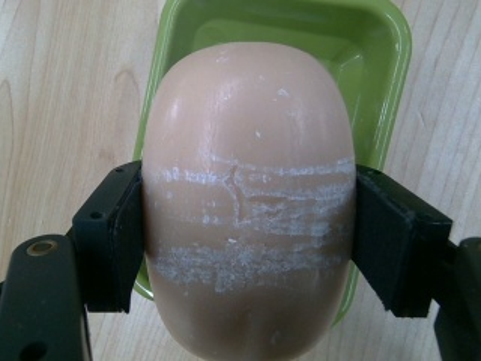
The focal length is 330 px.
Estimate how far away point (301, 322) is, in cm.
7.6
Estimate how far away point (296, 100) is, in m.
0.071
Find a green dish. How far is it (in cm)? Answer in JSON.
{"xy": [352, 32], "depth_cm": 12.4}
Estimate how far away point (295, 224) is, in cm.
7.0
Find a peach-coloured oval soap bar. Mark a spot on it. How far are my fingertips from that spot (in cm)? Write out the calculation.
Where the fingertips would meet: pixel (238, 202), depth ≈ 11.4 cm
Peach-coloured oval soap bar: pixel (248, 166), depth ≈ 6.9 cm
Ahead = object depth - fingertip depth = 6.9 - 11.4 = -4.5 cm
Right of the fingertips ≈ -0.2 cm
Down from the fingertips ≈ -1.1 cm
Distance = sqrt(ahead^2 + right^2 + down^2) = sqrt((-4.5)^2 + (-0.2)^2 + (-1.1)^2) = 4.6 cm
